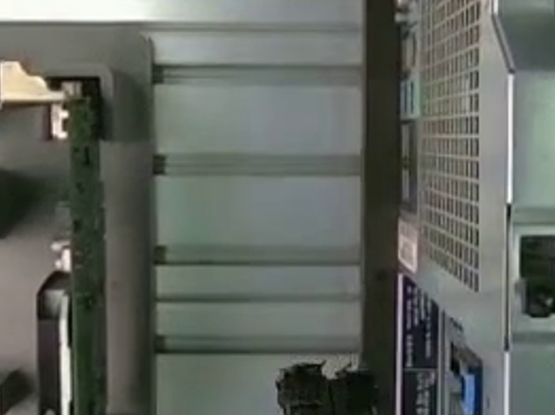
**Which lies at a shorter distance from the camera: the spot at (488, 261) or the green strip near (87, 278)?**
spot at (488, 261)

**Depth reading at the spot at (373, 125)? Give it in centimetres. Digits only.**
34.8

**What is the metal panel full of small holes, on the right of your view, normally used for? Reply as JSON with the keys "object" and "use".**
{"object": "perforated metal panel", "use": "letting air flow through for cooling"}

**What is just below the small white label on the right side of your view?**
A dark panel with pale printing

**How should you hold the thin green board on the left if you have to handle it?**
Gently, by its edges

